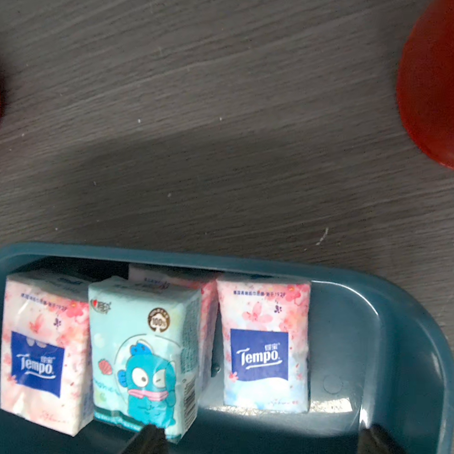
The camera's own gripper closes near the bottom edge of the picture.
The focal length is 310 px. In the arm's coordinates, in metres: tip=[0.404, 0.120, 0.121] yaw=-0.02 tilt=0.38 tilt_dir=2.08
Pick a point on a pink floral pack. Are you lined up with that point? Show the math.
Pink floral pack: pixel (263, 307)
Where the gripper would land: (300, 342)
Gap right in the picture: about -0.020 m
Gap up in the picture: about 0.018 m
Picture right, in the arm's axes = (cos(yaw), sin(yaw)) = (cos(-0.02), sin(-0.02)) = (1.000, -0.020)
Picture up, in the arm's axes = (-sin(yaw), cos(yaw)) = (0.020, 1.000)
Move = gap right * picture right + gap up * picture up = -0.020 * (1.000, -0.020) + 0.018 * (0.020, 1.000) = (-0.020, 0.018) m
Target = tip + move = (0.404, 0.120) + (-0.020, 0.018) = (0.384, 0.138) m
Length of the move = sqrt((-0.020)^2 + 0.018^2) = 0.027 m
Lined up (within 0.02 m)? 0.027 >= 0.02, so no
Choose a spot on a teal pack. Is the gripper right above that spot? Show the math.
Teal pack: pixel (144, 318)
Where the gripper would land: (300, 342)
Gap right in the picture: about -0.069 m
Gap up in the picture: about 0.019 m
Picture right, in the arm's axes = (cos(yaw), sin(yaw)) = (cos(-0.02), sin(-0.02)) = (1.000, -0.020)
Picture up, in the arm's axes = (-sin(yaw), cos(yaw)) = (0.020, 1.000)
Move = gap right * picture right + gap up * picture up = -0.069 * (1.000, -0.020) + 0.019 * (0.020, 1.000) = (-0.069, 0.020) m
Target = tip + move = (0.404, 0.120) + (-0.069, 0.020) = (0.335, 0.140) m
Length of the move = sqrt((-0.069)^2 + 0.020^2) = 0.072 m
Lined up (within 0.02 m)? 0.072 >= 0.02, so no
